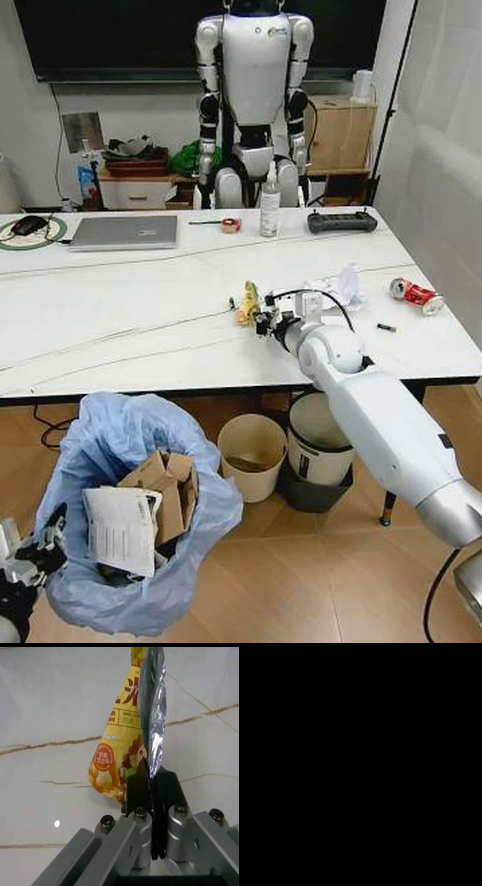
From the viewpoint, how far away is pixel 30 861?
13.5 cm

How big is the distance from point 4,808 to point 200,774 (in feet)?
0.633

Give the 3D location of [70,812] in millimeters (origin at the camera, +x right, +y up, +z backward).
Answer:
(-44, -31, -150)

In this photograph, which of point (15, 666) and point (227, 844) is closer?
point (227, 844)

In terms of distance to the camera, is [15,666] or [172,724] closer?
[172,724]

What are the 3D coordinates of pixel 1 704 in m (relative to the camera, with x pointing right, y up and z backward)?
(-0.201, 0.079, -0.288)

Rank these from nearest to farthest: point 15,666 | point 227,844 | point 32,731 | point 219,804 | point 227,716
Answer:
point 227,844 → point 219,804 → point 227,716 → point 32,731 → point 15,666

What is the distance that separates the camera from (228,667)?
8.37 inches

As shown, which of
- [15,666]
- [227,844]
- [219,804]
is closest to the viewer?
[227,844]

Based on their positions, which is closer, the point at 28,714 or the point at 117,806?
the point at 117,806

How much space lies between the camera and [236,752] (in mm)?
142

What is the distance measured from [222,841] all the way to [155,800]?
44 millimetres

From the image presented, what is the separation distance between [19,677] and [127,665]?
225mm

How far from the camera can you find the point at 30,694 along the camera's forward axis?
287mm

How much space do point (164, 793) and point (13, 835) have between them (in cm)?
13.8

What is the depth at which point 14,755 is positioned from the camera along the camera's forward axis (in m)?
0.209

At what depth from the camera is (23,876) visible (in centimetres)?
13.0

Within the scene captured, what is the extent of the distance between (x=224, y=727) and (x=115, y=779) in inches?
4.80

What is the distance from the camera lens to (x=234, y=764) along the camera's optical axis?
0.137 metres

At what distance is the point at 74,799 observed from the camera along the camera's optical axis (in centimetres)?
15.6

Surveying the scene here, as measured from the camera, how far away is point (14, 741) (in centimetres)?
22.4

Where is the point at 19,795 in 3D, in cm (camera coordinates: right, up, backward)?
(-10.4, -2.3, -17.3)

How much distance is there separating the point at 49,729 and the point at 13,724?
6.8cm
